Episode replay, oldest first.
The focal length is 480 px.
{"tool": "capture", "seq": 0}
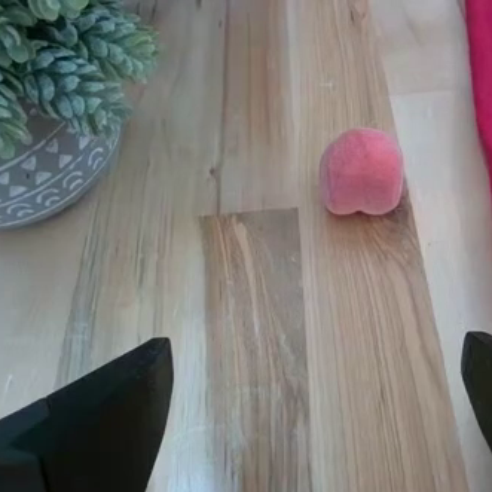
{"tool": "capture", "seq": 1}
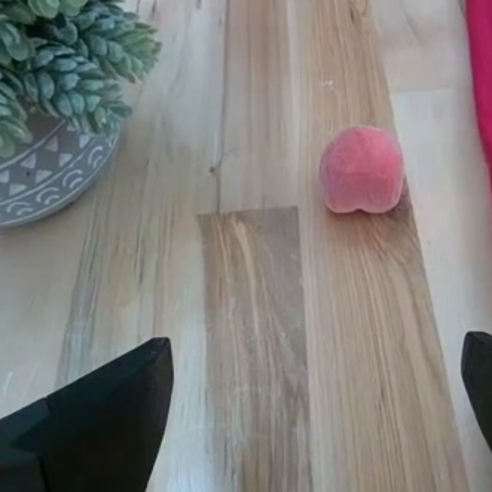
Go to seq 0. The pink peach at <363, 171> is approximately 3.0 cm in width.
